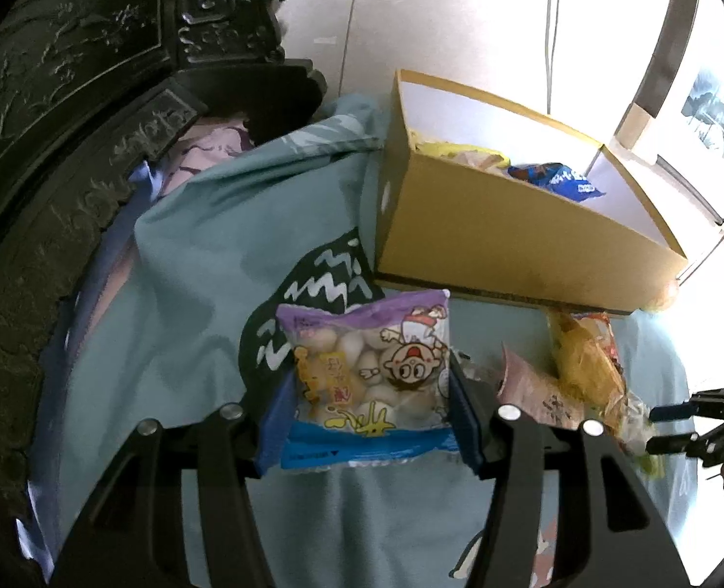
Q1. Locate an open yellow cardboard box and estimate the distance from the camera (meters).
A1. (516, 251), 0.191 meters

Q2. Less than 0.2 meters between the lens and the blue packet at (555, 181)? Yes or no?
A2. No.

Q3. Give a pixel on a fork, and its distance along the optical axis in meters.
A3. Not visible.

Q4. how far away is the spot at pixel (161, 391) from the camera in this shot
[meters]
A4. 0.156 meters.

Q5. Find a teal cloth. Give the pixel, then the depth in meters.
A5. (199, 271), 0.207 meters

